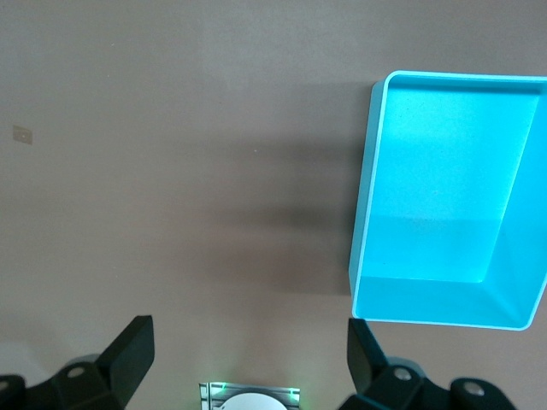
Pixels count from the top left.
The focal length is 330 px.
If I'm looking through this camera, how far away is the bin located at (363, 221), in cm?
41.8 centimeters.
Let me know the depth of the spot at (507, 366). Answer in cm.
58.9 centimeters.
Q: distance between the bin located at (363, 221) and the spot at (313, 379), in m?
0.379 meters.
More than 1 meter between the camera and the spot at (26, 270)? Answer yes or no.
No.
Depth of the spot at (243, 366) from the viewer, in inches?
24.7 inches.
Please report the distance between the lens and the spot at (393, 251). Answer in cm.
52.1 centimeters.
